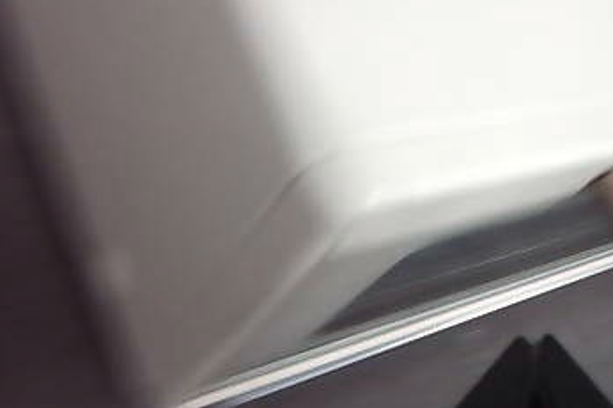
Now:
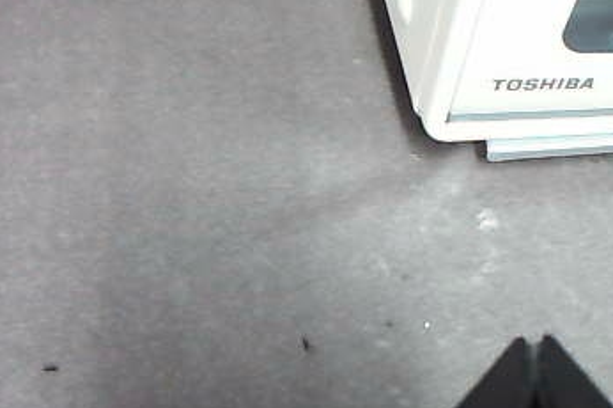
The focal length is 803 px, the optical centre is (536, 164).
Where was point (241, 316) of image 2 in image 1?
out of view
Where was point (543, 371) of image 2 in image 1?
on the gripper
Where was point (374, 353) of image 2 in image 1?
out of view
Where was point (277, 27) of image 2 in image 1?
out of view
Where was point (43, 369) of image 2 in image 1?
out of view
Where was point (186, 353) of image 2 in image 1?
out of view
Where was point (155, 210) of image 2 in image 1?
out of view
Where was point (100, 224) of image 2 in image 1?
out of view
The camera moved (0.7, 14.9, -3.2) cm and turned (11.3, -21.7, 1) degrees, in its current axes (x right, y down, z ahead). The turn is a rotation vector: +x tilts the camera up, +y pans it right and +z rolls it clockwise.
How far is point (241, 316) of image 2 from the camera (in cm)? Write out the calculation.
In image 1: out of view, so can't triangulate
Depth by eye ≈ 26.7 cm
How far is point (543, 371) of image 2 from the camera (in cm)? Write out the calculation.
In image 1: it moves with the camera, so can't triangulate
Depth by eye ≈ 10.7 cm
